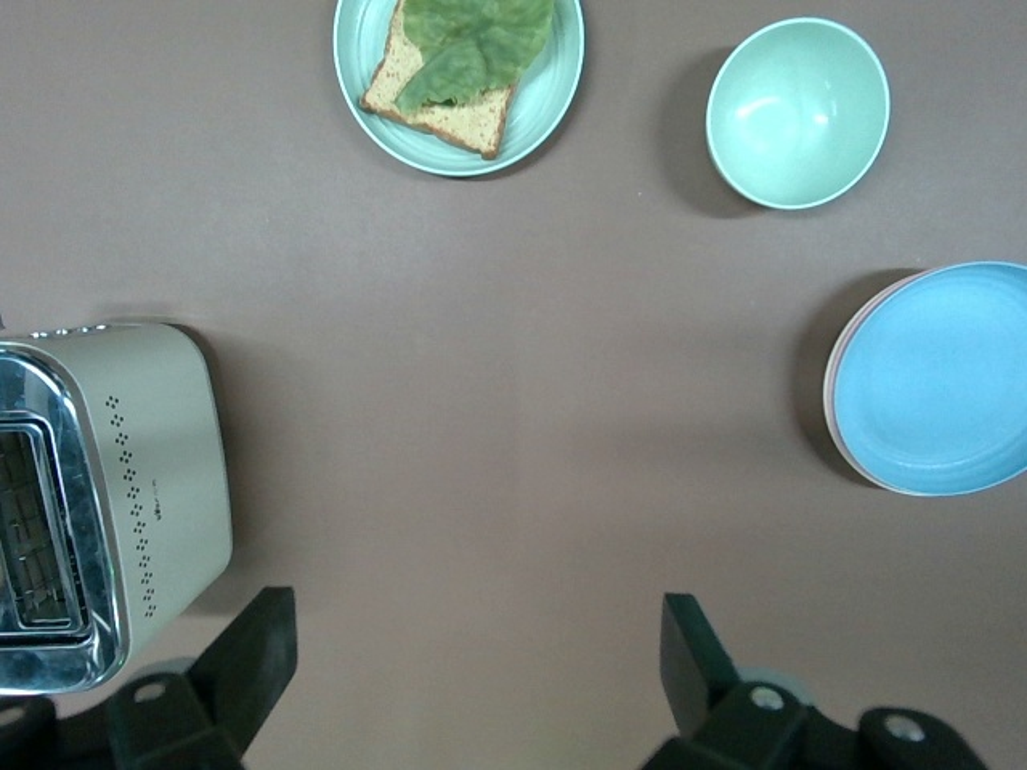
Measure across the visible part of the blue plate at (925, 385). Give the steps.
Physical span ~ 19.0 cm
Edge pixels: (925, 273), (925, 494)
Span in the image = 494 - 273 = 221 px
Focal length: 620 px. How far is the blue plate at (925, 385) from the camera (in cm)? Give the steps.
Distance from the camera = focal length * physical span / span in the image = 620 * 19.0 / 221 = 53.3 cm
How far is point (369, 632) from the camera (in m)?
0.611
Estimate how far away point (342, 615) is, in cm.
60.9
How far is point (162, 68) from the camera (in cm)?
52.1
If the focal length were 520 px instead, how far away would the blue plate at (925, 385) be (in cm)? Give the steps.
Distance from the camera = focal length * physical span / span in the image = 520 * 19.0 / 221 = 44.7 cm
